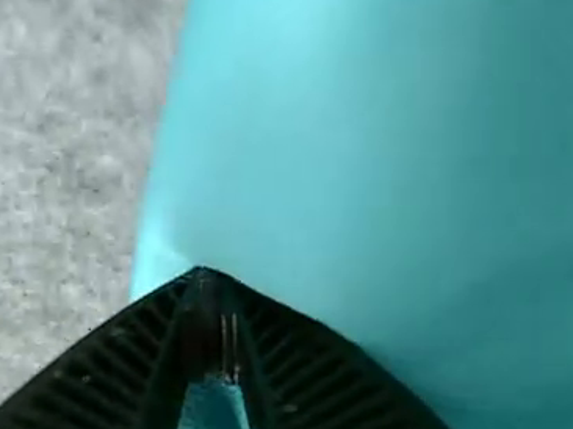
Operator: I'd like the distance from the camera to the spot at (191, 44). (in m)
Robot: 0.097 m
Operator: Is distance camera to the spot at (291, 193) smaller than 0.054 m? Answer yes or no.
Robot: no
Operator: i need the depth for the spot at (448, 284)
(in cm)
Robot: 11.5 cm
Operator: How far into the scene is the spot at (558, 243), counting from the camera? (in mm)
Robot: 110 mm
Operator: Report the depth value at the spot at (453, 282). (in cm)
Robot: 11.5 cm
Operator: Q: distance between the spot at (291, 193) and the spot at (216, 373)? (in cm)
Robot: 3.6 cm
